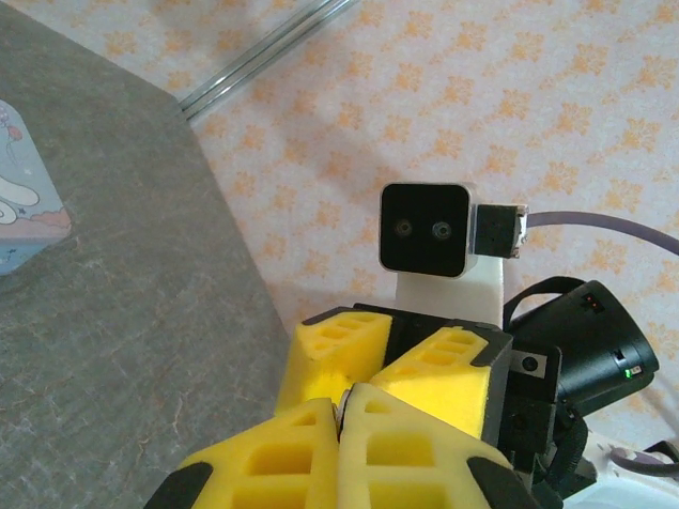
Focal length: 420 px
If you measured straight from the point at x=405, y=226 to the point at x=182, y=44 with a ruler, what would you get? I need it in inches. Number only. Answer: 27.8
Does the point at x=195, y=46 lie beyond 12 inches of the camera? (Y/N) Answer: Y
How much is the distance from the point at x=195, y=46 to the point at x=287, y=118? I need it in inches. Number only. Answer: 8.0
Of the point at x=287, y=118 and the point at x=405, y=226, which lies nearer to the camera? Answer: point at x=405, y=226
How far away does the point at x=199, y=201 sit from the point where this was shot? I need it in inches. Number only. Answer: 28.1
